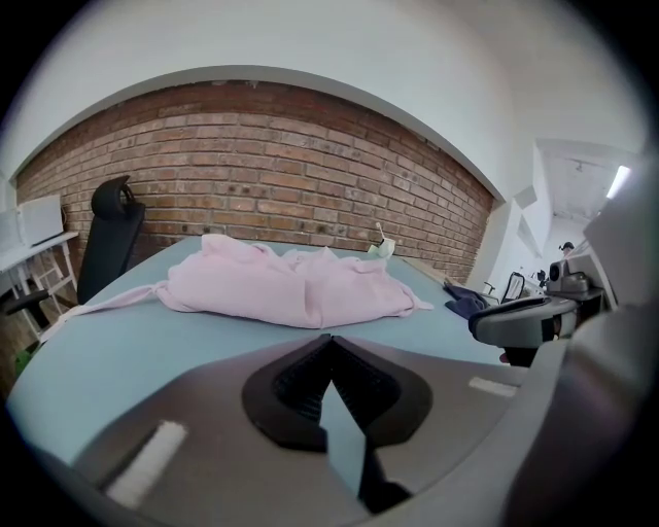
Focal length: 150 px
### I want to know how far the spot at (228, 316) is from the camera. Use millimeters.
218 mm.

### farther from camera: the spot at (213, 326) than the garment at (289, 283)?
No.

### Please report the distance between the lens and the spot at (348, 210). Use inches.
27.5 in.

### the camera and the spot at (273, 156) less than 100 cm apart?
Yes.

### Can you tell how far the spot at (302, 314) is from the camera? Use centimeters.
23.4 cm.

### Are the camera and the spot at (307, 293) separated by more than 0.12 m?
Yes.

